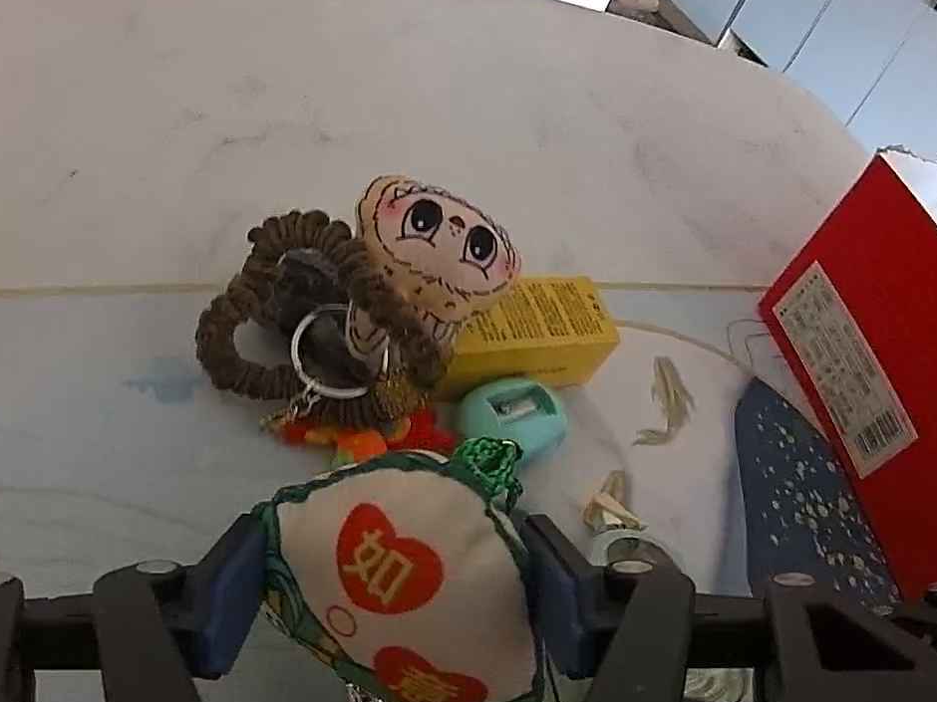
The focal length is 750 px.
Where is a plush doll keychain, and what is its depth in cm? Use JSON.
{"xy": [433, 258], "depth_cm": 22.0}
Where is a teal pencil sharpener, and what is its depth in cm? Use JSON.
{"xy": [512, 412], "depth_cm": 24.8}
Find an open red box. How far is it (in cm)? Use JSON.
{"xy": [931, 387], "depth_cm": 26.1}
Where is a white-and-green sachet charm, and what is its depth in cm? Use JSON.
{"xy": [403, 586], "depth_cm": 12.9}
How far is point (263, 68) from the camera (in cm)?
36.2
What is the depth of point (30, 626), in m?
0.087
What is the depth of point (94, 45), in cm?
33.9
